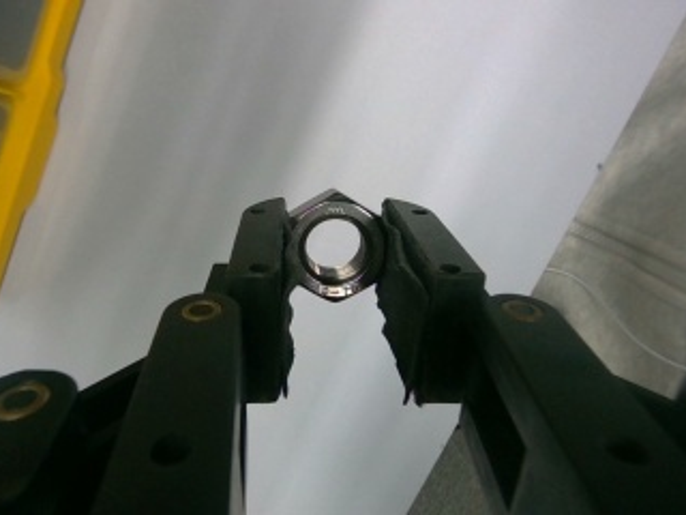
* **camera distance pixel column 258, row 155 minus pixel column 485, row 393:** 19.8 centimeters
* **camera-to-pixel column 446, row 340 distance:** 8.5 centimeters
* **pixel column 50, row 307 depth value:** 28.5 centimeters
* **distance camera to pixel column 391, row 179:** 28.4 centimeters
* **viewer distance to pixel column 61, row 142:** 26.7 centimeters
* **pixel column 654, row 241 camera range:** 29.8 centimeters
